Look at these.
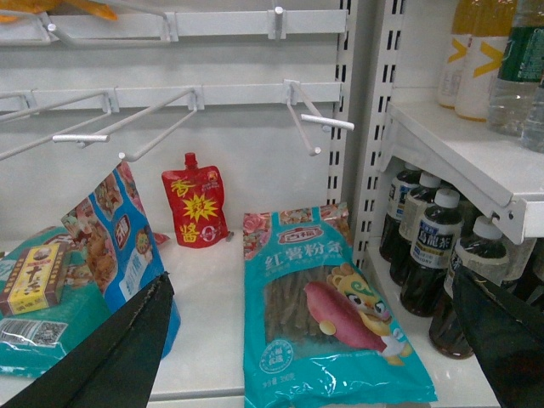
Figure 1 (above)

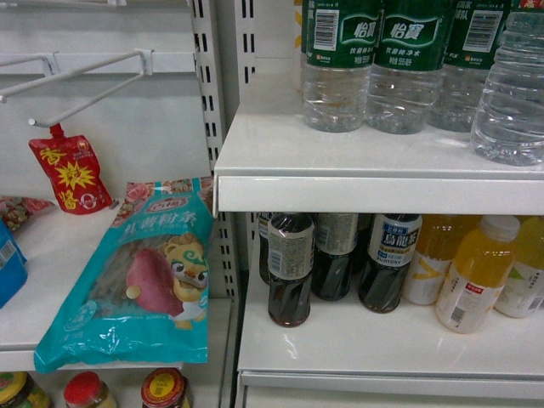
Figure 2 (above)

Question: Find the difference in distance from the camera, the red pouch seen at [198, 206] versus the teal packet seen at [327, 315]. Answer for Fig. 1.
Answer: Close to 179 millimeters.

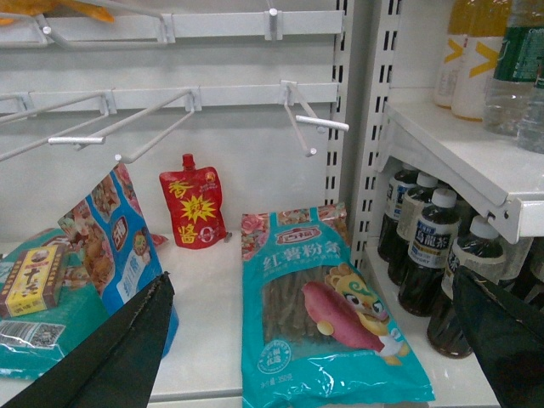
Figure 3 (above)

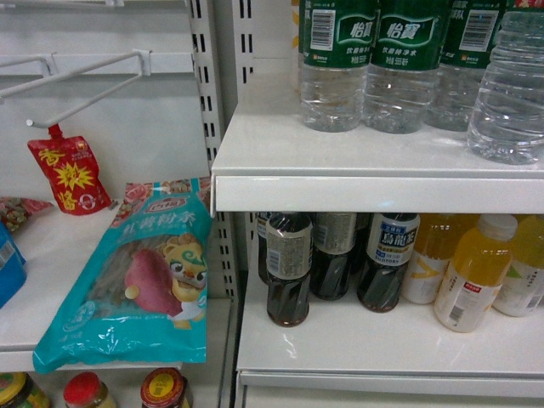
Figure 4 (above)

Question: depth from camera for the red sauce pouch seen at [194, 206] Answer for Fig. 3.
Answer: Depth: 602 millimeters.

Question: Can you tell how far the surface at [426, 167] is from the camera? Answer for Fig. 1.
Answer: I'd say 443 millimeters.

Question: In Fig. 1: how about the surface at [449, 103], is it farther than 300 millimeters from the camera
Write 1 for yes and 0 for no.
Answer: 1

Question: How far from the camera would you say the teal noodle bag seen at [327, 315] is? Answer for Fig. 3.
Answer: The camera is 424 millimeters from the teal noodle bag seen at [327, 315].

